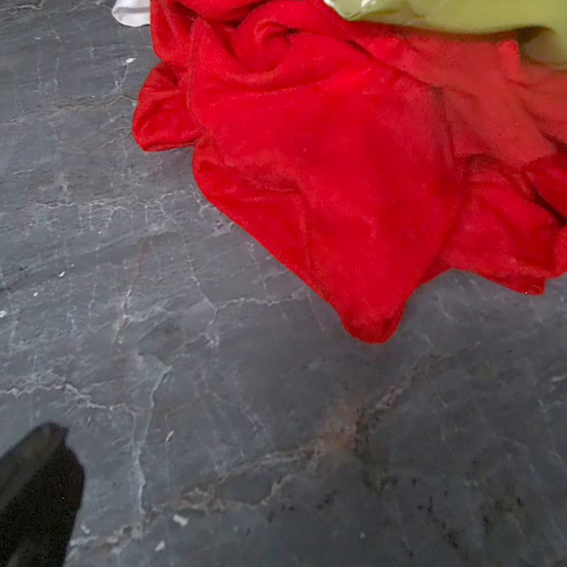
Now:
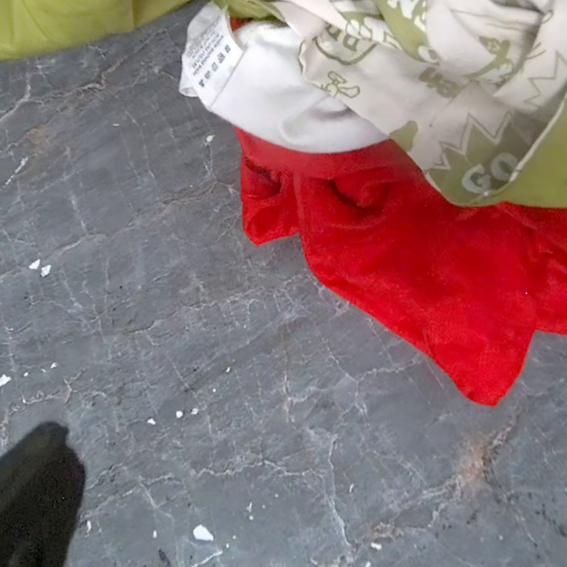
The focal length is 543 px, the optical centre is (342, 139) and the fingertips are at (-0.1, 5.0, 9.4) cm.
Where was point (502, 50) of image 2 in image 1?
out of view
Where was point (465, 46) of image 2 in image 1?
out of view
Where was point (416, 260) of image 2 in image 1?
[308, 135]
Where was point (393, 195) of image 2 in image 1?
[292, 51]
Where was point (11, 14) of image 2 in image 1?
out of view
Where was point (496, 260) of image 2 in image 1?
[403, 143]
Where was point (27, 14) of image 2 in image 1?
out of view
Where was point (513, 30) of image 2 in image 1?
out of view
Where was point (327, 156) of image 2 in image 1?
out of view
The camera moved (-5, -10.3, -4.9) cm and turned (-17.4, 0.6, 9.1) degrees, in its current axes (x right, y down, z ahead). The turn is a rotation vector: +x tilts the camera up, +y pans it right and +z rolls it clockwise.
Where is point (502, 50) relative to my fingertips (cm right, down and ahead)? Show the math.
Same point in image 1: out of view, so can't triangulate
Depth by eye ≈ 18.6 cm
Right of the camera = (x − centre x) × depth ÷ focal length = (502 − 342) × 18.6 ÷ 543 = 5.5 cm
Down from the camera = (y − centre y) × depth ÷ focal length = (50 − 139) × 18.6 ÷ 543 = -3.0 cm
Offset = (right, down, depth) − fingertips = (5.5, -3.0, 18.6) − (-0.1, 5.0, 9.4) = (5.6, -8.0, 9.2) cm
Would closing now pinch that exact spot? no
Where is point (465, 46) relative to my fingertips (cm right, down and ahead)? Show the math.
Same point in image 1: out of view, so can't triangulate
Depth by eye ≈ 18.6 cm
Right of the camera ≈ 4.2 cm
Down from the camera ≈ -3.0 cm
Offset = (right, down, depth) − fingertips = (4.2, -3.0, 18.6) − (-0.1, 5.0, 9.4) = (4.3, -8.0, 9.2) cm
Would closing now pinch that exact spot? no
